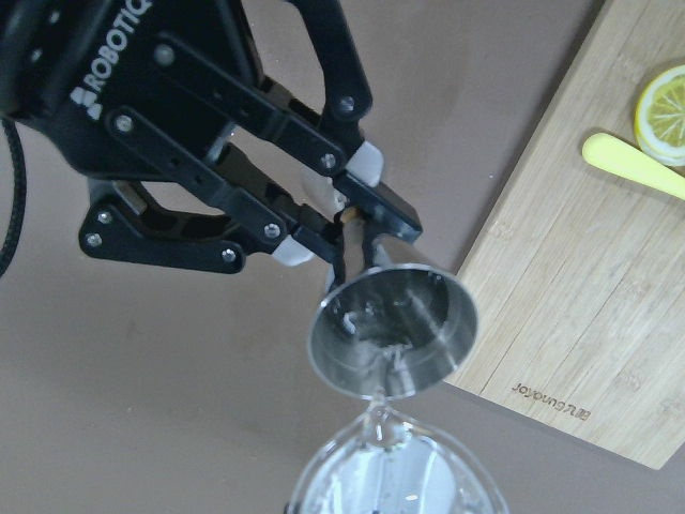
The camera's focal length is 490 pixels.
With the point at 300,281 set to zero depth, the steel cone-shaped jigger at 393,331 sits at -11.4 in.
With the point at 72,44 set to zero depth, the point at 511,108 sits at 8.8 in.
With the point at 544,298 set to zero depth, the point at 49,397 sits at 5.2 in.
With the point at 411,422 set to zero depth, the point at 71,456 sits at 3.3 in.
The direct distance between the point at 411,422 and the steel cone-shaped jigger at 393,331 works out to 13.9 in.
